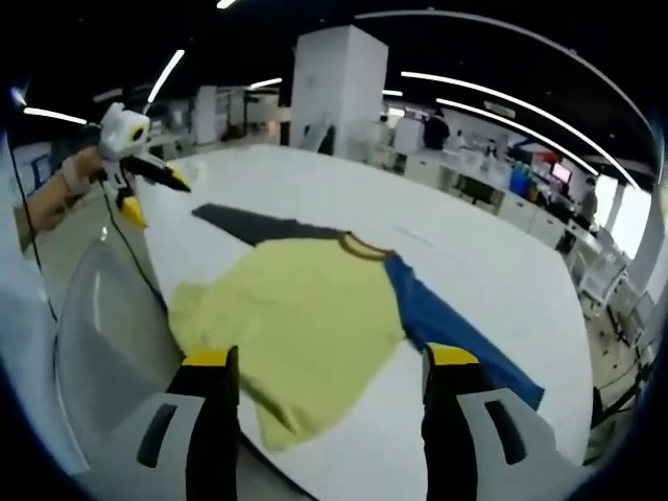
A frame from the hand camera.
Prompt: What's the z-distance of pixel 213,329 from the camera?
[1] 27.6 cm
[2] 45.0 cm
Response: 1

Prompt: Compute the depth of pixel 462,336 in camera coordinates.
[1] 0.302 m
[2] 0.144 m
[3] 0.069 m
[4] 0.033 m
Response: 1

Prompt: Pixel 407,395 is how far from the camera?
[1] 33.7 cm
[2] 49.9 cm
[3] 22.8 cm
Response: 3

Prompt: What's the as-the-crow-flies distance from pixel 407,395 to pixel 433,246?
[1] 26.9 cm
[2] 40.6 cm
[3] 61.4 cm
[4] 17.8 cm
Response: 2

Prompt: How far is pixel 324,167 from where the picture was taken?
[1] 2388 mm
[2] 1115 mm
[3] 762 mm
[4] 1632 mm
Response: 2

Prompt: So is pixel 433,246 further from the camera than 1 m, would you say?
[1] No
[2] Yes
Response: 1

